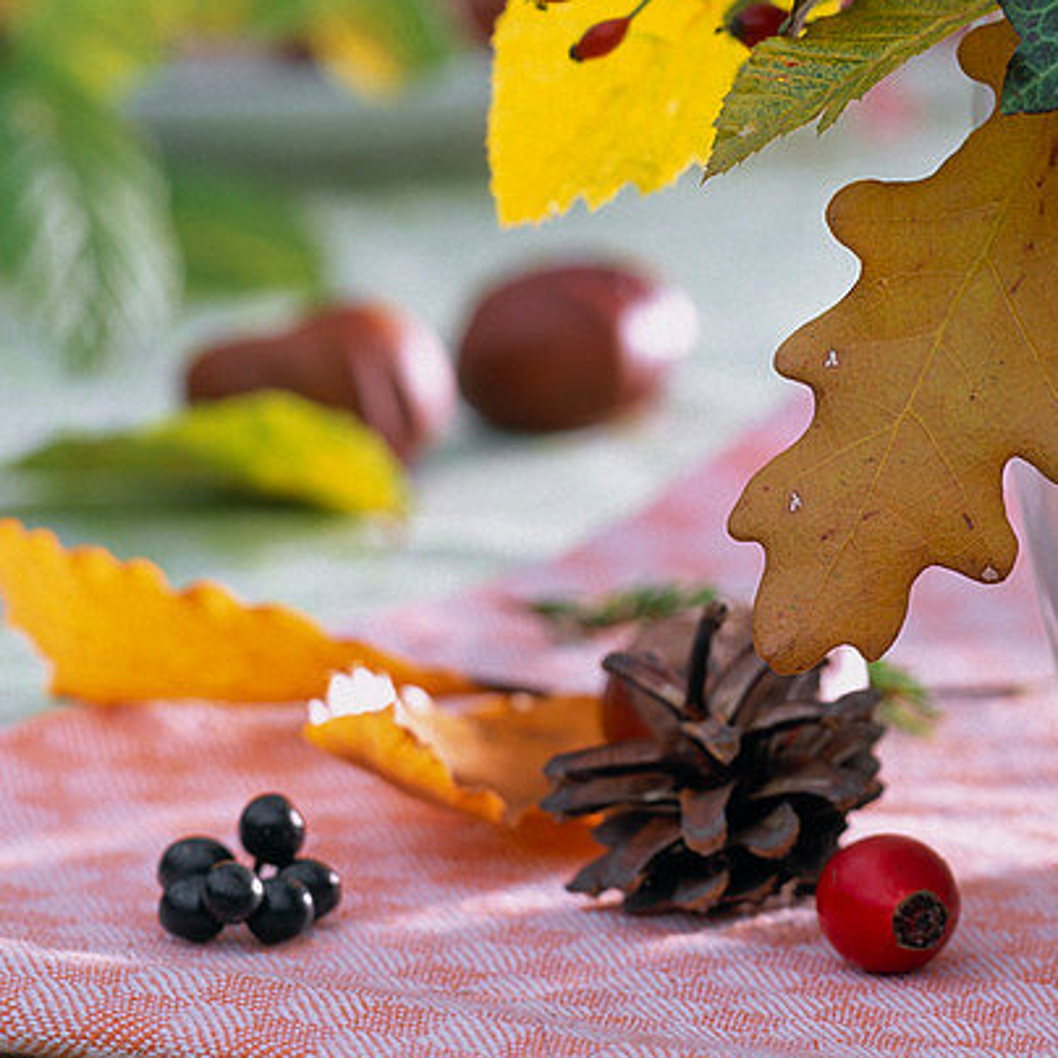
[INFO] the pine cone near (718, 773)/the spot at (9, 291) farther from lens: The spot at (9, 291).
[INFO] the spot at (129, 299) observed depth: 0.730 meters.
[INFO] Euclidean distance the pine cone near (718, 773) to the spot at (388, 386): 0.182 meters.
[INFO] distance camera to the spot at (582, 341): 0.700 meters.
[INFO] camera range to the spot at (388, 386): 0.689 meters.
